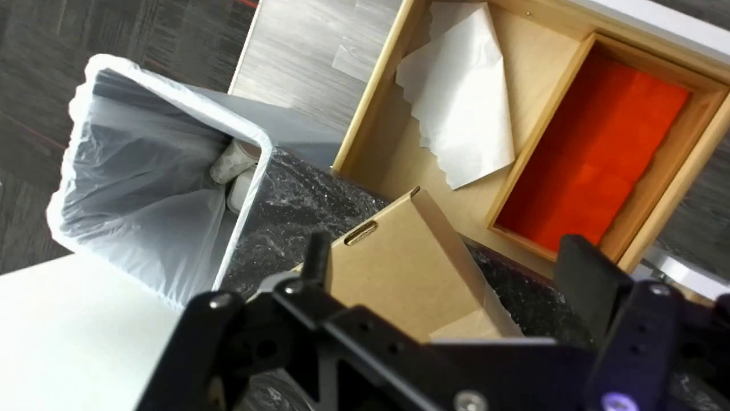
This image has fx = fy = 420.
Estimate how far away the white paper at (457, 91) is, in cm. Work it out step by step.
Physical span ≈ 12.7 cm
Endpoints: (412, 105), (504, 77)
Span in the image = √((504 − 412)² + (105 − 77)²) = 96 px
Depth = focal length × physical span ÷ span in the image = 420 × 12.7 ÷ 96 = 55.6 cm
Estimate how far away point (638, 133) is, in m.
0.526
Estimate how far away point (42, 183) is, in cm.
174.6
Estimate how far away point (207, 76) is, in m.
1.490
